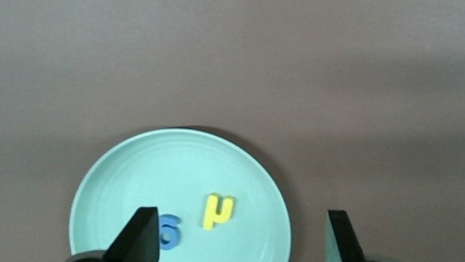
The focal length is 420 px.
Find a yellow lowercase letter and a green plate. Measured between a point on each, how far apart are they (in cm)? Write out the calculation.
Yellow lowercase letter: at (219, 210), depth ≈ 39.1 cm
Green plate: at (191, 164), depth ≈ 38.8 cm
Difference across the image ≈ 5.1 cm
Depth difference = 39.1 - 38.8 = 0.3 cm
Distance = √(difference across the image² + depth difference²) = √(5.1² + 0.3²) = 5.1 cm
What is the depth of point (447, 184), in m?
0.394
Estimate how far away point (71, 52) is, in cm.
38.1
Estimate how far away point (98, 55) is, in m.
0.382
